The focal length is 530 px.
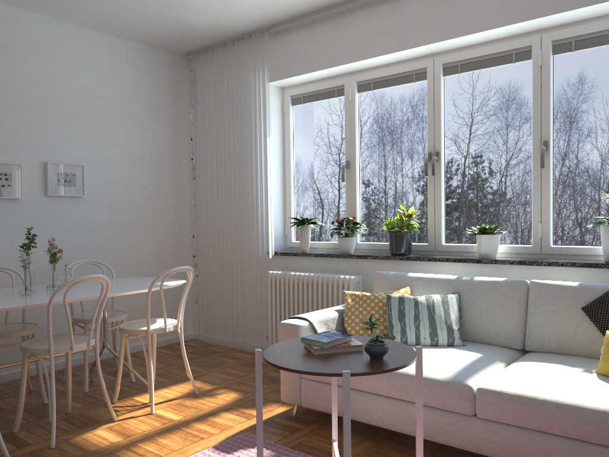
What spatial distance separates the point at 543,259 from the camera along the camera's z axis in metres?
3.40

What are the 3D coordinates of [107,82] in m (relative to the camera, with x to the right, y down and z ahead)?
(-1.76, -1.39, 4.72)

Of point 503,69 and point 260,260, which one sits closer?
point 503,69

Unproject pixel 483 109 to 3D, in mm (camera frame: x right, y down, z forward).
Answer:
(1279, -919, 3774)

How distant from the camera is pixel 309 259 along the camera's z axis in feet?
14.7

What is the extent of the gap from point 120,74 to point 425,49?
9.01ft

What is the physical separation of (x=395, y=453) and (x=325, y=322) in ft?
2.88

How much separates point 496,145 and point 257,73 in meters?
2.16

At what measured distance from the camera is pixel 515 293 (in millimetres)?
3089

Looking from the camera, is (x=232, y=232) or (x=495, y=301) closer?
(x=495, y=301)

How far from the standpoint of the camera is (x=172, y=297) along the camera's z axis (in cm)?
530

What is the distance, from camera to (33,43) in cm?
422

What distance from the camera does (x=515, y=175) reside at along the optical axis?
3.65 m

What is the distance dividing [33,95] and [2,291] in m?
1.69

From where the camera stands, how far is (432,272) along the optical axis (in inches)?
149

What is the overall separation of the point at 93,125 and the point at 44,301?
2.18 m

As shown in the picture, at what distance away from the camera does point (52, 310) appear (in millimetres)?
4358

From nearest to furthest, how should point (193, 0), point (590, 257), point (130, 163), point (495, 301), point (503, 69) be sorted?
point (495, 301), point (590, 257), point (503, 69), point (193, 0), point (130, 163)

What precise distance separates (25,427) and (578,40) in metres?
4.17

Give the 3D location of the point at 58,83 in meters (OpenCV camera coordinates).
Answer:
(-2.04, -1.28, 4.38)

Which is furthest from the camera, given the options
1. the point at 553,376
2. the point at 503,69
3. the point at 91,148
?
the point at 91,148

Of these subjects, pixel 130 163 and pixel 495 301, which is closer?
pixel 495 301

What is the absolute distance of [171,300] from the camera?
5287mm
